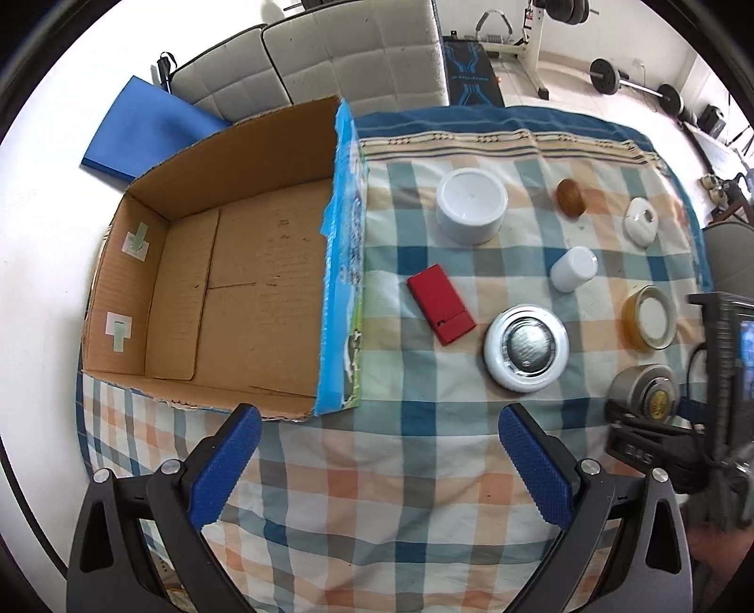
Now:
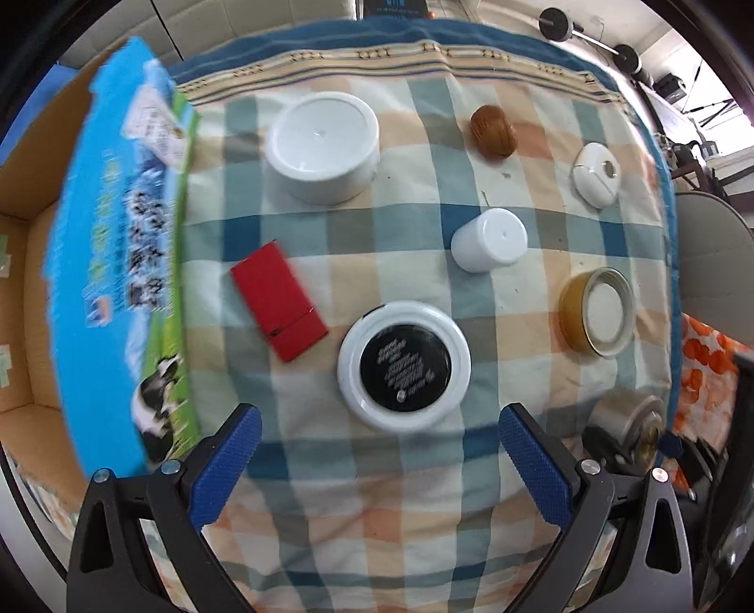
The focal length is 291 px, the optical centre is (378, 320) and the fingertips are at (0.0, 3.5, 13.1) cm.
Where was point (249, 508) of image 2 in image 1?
[384, 472]
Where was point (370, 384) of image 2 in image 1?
[507, 356]
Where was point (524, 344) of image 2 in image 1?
[599, 342]
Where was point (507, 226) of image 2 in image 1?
[585, 257]
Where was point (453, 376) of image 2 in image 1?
[557, 353]
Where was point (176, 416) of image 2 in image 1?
[356, 375]
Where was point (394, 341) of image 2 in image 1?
[523, 327]
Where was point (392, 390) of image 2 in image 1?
[521, 360]
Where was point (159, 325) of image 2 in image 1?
[357, 305]
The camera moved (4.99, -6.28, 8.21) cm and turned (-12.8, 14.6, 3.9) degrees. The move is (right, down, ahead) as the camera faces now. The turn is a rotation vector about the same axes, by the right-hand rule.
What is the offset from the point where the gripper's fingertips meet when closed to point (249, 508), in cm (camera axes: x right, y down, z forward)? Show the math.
Same point in image 1: (384, 472)
Lens distortion: too large to triangulate
Estimated depth ≈ 17.2 cm
Right of the camera ≈ -9.8 cm
Down from the camera ≈ 14.3 cm
Offset = (right, down, depth) - fingertips = (-9.8, 14.3, 17.2) - (0.0, 3.5, 13.1) = (-9.8, 10.8, 4.1) cm
Is that point where the fingertips would close? no
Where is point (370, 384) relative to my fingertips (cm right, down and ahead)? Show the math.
Same point in image 1: (507, 356)
Lens distortion: small
Corrected for the turn = (507, 356) rotated by (12.8, -14.6, -3.9) degrees = (425, 284)
Disparity in y = 284 - 384 = -100 px
Pixels from centre = 284 - 320 = -36 px
Depth = (focal length * move down - pixels from centre * move ahead) / disparity = (291 * (-6.28) - (-36) * 8.21) / (-100) = (-1827.48 - (-295.56)) / (-100) = -1531.92 / (-100) = 15.3 cm
Right of the camera = (x - centre x) * depth / focal length = (370 - 378) * 15.3 / 291 = -0.4 cm
Down from the camera = (y - centre y) * depth / focal length = (384 - 320) * 15.3 / 291 = 3.4 cm
Offset = (right, down, depth) - fingertips = (-0.4, 3.4, 15.3) - (0.0, 3.5, 13.1) = (-0.4, -0.1, 2.2) cm
Is that point where the fingertips would close? no
